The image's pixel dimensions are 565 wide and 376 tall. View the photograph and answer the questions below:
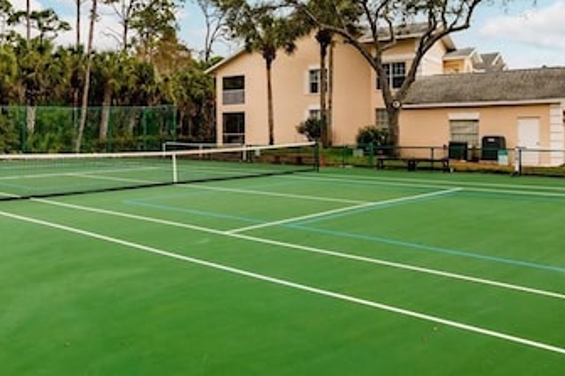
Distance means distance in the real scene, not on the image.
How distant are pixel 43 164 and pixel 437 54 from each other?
22307 millimetres

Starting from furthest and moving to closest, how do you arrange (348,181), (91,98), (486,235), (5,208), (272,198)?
(91,98), (348,181), (272,198), (5,208), (486,235)

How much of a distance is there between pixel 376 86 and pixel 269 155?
7.17m

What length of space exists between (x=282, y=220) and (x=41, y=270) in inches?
188

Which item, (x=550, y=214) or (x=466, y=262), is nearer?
(x=466, y=262)

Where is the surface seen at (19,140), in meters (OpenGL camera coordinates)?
(-12.96, 2.34, -25.60)

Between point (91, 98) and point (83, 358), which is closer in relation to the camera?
point (83, 358)

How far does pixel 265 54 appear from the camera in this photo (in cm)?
2966

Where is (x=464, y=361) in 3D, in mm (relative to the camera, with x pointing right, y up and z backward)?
(1373, -1299, -4333)

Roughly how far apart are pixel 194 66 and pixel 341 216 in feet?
124

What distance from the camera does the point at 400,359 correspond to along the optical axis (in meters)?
4.34

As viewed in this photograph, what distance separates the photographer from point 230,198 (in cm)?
1322

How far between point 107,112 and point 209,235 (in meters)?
21.7

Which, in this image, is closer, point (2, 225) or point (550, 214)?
point (2, 225)

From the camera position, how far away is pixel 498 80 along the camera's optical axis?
26222mm

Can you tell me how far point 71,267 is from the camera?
22.1 feet

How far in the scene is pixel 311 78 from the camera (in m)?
31.6

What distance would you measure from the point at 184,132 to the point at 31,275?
108ft

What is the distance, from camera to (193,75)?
37.7m

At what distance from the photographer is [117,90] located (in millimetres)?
30950

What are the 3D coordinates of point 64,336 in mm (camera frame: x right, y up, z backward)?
(-1851, -1243, -4609)

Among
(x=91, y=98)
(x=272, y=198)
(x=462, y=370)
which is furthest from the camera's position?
(x=91, y=98)

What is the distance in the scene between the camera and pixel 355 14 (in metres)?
26.6
